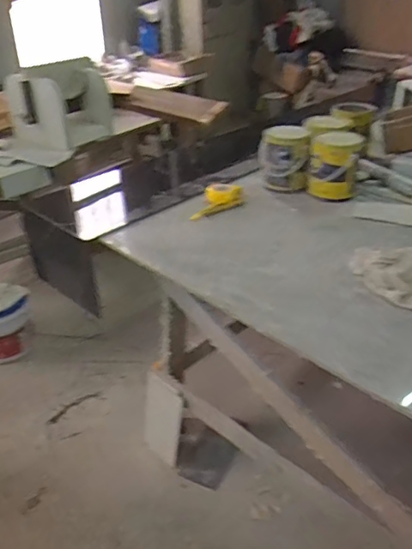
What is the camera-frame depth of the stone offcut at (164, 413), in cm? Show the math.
Edge pixels: (151, 370), (174, 467)
Physical span across the line of sight ≈ 34.5 cm
Span in pixels = sqrt((174 - 151)^2 + (467 - 370)^2) = 100 px
Focal length ≈ 500 px
Distance from the camera = focal length * physical span / span in pixels = 500 * 34.5 / 100 = 172.5 cm
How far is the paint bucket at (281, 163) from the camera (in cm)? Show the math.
Edge pixels: (285, 125), (285, 192)
Physical span across the line of sight ≈ 20.7 cm
Span in pixels = 192 - 125 = 67 px
Distance from the camera = focal length * physical span / span in pixels = 500 * 20.7 / 67 = 154.5 cm
